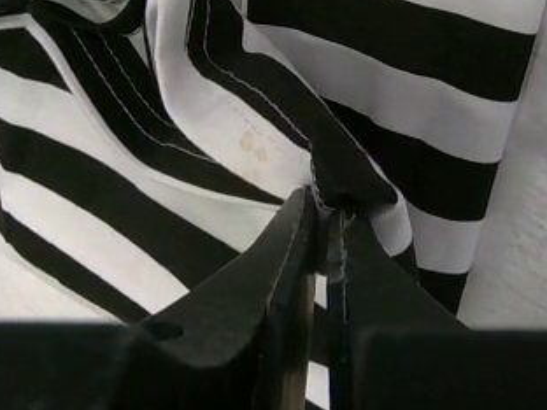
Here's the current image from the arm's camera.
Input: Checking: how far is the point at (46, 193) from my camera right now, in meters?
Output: 0.285 meters from the camera.
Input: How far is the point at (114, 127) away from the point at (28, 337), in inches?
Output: Best guess: 7.3 inches.
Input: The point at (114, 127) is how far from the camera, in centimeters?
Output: It's roughly 21.5 centimeters from the lens.
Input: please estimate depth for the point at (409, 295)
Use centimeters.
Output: Maybe 8.8 centimeters.
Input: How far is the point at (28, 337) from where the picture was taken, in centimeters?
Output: Maybe 3.6 centimeters.
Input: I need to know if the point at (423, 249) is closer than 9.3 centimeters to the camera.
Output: no
